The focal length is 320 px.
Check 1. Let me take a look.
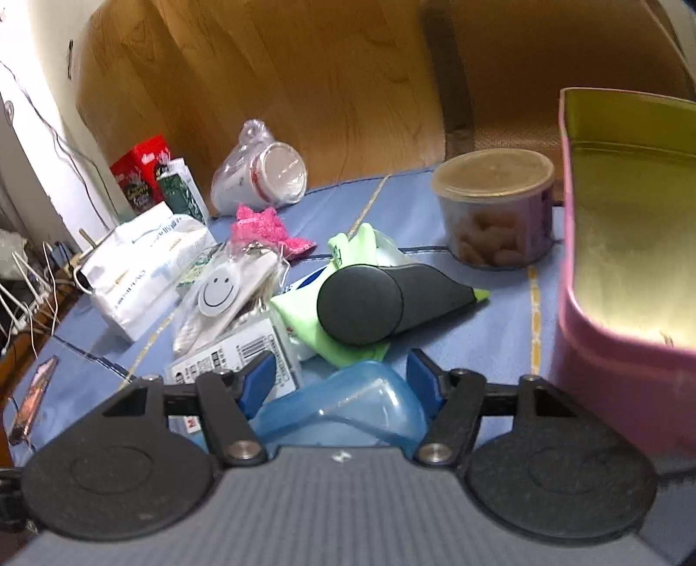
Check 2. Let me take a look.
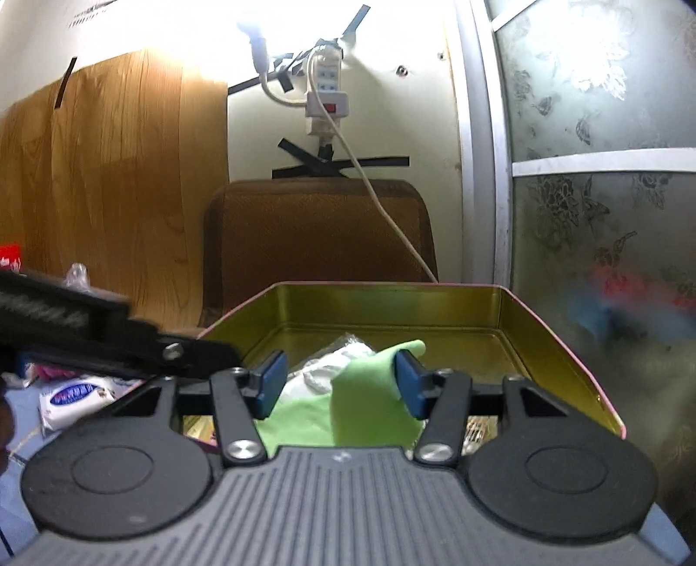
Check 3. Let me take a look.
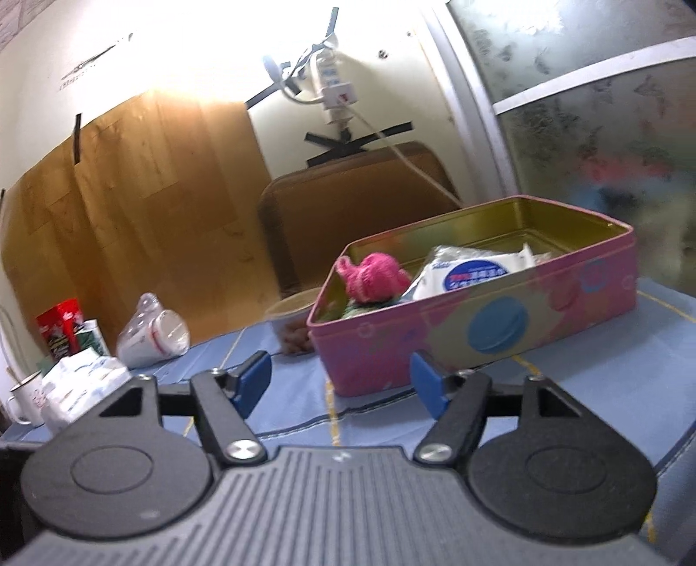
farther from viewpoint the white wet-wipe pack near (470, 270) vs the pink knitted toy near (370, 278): The pink knitted toy
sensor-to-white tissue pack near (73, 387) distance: 32.2 centimetres
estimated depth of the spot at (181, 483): 4.3 centimetres
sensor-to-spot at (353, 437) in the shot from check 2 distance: 13.6 centimetres
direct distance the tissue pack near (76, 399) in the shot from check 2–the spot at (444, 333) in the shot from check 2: 44.5 centimetres
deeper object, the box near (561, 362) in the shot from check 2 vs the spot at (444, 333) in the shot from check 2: The spot at (444, 333) in the shot from check 2
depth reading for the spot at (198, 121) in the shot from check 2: 47.4 centimetres
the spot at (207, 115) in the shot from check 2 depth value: 47.3 centimetres
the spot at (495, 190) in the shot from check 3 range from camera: 62.8 centimetres
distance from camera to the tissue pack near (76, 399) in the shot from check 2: 23.4 centimetres
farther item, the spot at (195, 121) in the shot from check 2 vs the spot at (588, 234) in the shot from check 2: The spot at (195, 121) in the shot from check 2
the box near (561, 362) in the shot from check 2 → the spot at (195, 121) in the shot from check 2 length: 60.4 centimetres
